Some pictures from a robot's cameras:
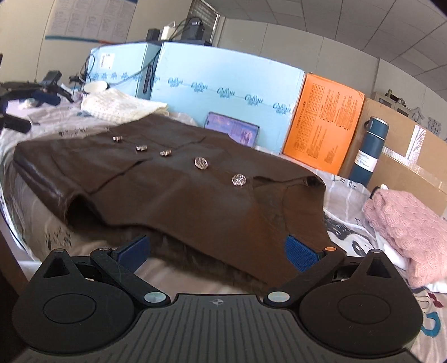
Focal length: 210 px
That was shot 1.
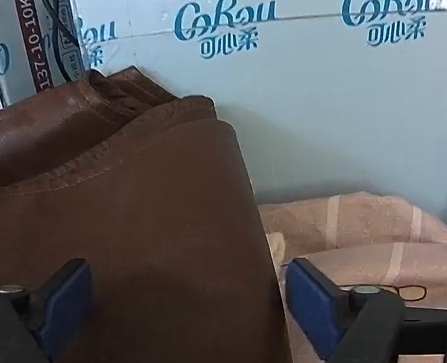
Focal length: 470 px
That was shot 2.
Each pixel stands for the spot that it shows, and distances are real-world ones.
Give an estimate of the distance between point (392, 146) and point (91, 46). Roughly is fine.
approximately 18 cm
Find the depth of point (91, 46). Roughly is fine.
approximately 26 cm
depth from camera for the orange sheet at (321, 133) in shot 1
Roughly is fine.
approximately 61 cm
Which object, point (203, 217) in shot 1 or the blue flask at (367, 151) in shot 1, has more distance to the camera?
the blue flask at (367, 151) in shot 1
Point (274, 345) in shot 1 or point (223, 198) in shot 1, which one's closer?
point (274, 345) in shot 1
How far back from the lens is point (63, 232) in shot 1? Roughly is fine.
approximately 16 cm
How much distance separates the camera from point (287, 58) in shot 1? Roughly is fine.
approximately 354 cm
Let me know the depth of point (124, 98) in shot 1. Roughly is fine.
approximately 63 cm
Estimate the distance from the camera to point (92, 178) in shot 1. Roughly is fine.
approximately 22 cm
